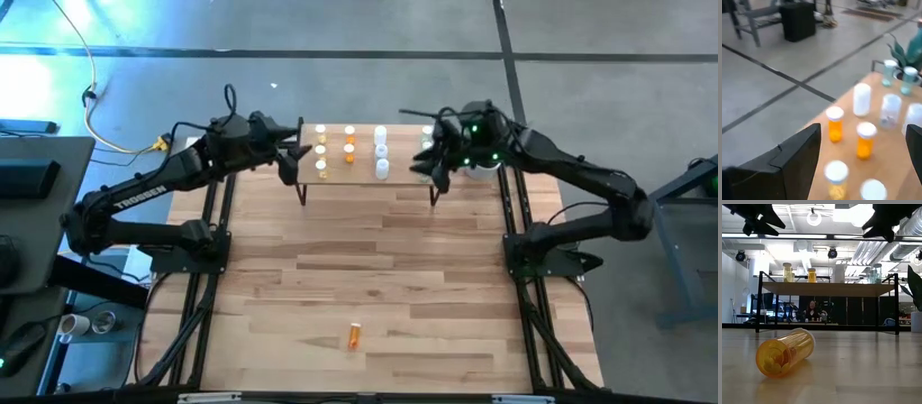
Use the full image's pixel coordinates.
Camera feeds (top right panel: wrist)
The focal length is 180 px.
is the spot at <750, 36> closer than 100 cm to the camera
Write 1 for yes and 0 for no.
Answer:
0
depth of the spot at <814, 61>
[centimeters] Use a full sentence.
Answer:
The range from the camera to the spot at <814, 61> is 279.9 cm.
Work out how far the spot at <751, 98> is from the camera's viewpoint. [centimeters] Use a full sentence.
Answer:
The spot at <751, 98> lies at roughly 215.0 cm from the camera.
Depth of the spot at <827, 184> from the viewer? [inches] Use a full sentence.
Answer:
In this image, the depth of the spot at <827, 184> is roughly 10.0 in.
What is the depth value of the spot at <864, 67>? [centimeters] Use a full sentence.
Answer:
The range from the camera to the spot at <864, 67> is 255.1 cm.
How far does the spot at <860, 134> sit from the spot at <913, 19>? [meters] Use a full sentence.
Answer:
Measured point to point, the spot at <913, 19> and the spot at <860, 134> are 5.042 m apart.
